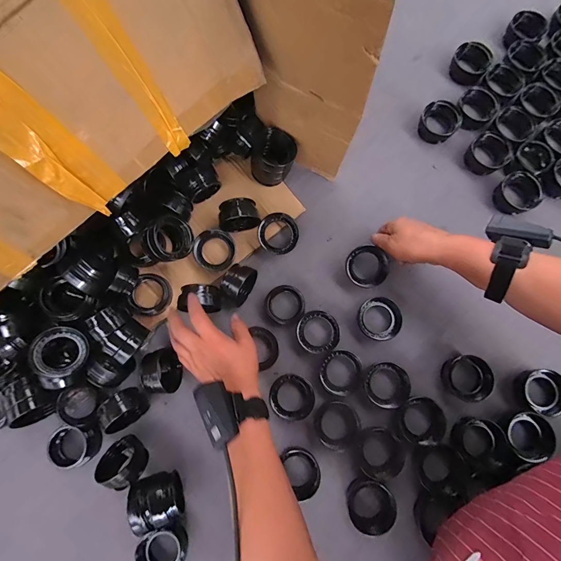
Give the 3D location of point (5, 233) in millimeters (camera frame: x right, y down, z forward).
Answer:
(-309, -52, 362)

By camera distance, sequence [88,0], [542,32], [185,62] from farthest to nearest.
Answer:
1. [542,32]
2. [185,62]
3. [88,0]

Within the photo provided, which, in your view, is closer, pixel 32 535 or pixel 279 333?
pixel 279 333

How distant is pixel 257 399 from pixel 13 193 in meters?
0.358

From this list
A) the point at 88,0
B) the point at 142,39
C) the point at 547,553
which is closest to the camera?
the point at 547,553

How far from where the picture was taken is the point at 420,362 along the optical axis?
1.746 feet

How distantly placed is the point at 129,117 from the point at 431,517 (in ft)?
2.205

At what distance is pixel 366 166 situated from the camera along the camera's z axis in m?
0.605

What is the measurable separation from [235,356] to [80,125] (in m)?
0.314

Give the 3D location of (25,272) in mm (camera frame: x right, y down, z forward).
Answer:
(-319, -10, 403)

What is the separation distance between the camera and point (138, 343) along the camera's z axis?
19.21 inches

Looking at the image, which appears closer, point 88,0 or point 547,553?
point 547,553

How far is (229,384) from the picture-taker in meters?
0.411

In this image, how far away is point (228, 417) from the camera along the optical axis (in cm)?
36.0

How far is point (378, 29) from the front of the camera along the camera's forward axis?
0.934 feet

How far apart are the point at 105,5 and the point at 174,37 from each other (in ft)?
0.215

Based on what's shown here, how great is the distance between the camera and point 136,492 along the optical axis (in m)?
0.446

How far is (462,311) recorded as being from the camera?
0.555m

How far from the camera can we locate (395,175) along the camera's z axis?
613 mm

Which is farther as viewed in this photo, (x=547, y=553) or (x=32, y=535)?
(x=32, y=535)

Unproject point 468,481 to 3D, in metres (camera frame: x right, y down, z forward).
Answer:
(0.276, 0.295, 0.473)

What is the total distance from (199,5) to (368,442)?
0.594m

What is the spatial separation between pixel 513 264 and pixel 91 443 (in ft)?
2.092
